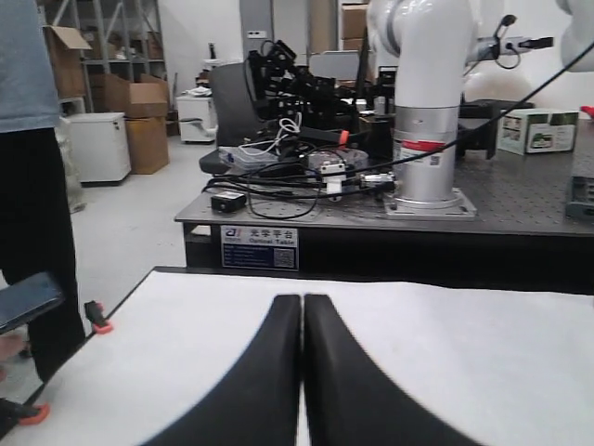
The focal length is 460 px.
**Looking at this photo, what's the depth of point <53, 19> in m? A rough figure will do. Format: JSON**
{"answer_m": 4.3}

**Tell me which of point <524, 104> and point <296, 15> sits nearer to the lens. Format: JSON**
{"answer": "point <524, 104>"}

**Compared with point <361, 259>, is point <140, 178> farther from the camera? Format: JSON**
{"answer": true}

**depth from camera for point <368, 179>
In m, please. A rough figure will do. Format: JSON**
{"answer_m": 0.7}

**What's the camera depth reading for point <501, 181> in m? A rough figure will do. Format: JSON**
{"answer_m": 0.9}

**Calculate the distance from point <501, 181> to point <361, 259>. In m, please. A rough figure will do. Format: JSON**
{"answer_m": 0.4}

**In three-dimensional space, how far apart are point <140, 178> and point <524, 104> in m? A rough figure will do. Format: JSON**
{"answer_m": 2.9}

